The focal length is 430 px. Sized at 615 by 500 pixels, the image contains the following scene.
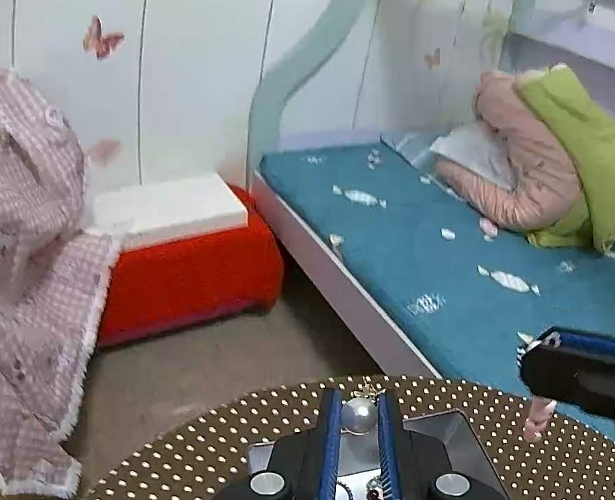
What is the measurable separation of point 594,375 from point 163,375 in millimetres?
1226

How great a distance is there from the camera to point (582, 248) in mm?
1214

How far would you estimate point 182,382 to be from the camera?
1155 mm

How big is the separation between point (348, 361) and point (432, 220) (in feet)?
1.655

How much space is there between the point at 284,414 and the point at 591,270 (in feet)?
3.929

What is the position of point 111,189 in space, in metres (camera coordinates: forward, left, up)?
(1.296, 0.649, 0.211)

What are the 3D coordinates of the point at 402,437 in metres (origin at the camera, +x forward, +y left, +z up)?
(0.092, -0.022, -0.044)

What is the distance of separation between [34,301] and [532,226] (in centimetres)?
138.1

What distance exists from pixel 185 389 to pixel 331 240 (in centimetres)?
59.0

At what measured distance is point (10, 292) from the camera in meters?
0.724

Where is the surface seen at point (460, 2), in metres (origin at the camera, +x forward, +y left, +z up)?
(1.453, -0.584, 1.035)

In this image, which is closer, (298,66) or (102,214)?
(102,214)

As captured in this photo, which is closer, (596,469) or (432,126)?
(596,469)

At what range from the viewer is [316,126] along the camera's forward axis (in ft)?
4.995

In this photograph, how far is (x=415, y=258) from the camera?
104.3cm

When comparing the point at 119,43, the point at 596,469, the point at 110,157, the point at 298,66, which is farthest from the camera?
the point at 298,66

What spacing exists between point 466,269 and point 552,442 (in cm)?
76.2

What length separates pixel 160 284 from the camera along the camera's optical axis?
3.776ft

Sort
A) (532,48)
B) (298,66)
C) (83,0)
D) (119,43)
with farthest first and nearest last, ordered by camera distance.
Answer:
(532,48)
(298,66)
(119,43)
(83,0)

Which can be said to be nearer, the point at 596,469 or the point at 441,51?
the point at 596,469

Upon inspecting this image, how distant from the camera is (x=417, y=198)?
1.329 m

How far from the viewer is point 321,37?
1324mm

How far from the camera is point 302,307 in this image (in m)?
1.480
